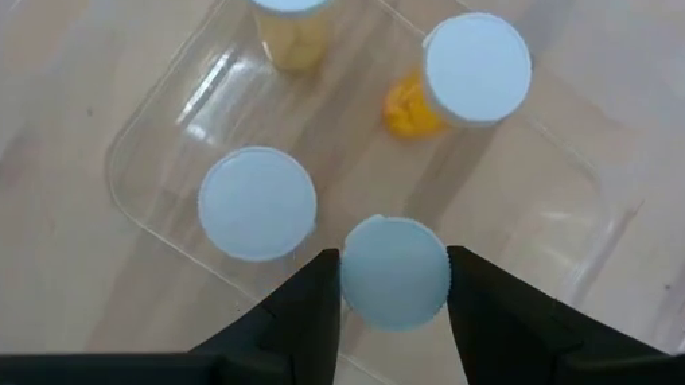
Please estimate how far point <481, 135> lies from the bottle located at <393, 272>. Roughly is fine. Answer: The distance of point <481, 135> from the bottle located at <393, 272> is about 9 centimetres.
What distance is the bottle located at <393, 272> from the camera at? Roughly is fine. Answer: In camera coordinates, the bottle located at <393, 272> has a depth of 10 centimetres.
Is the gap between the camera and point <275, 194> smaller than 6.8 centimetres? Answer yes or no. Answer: no
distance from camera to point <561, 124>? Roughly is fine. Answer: The depth of point <561, 124> is 17 centimetres.
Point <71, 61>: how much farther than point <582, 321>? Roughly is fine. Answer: Along the depth axis, point <71, 61> lies beyond point <582, 321> by 9 centimetres.
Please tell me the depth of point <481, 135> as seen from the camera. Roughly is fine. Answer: From where the picture was taken, point <481, 135> is about 17 centimetres away.
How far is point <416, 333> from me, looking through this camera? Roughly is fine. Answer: The depth of point <416, 333> is 17 centimetres.
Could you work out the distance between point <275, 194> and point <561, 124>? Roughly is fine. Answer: A straight line from point <275, 194> to point <561, 124> would be 13 centimetres long.
